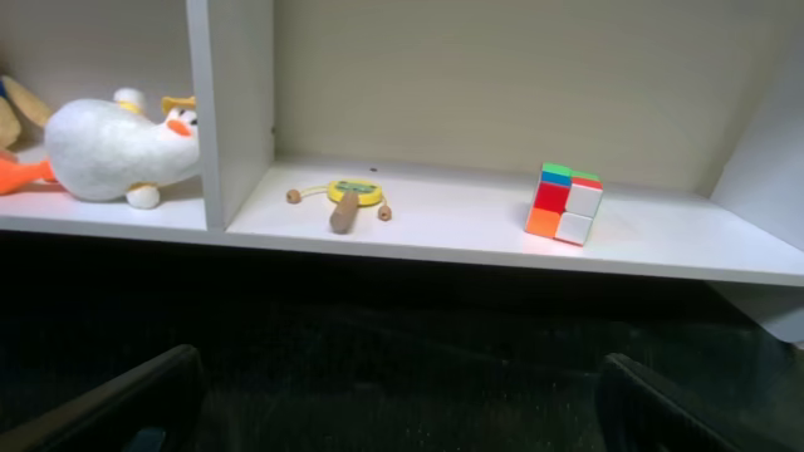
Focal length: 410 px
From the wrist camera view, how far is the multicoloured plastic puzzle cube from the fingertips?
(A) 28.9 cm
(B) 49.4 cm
(A)
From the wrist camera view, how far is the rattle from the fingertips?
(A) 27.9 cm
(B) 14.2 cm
(A)
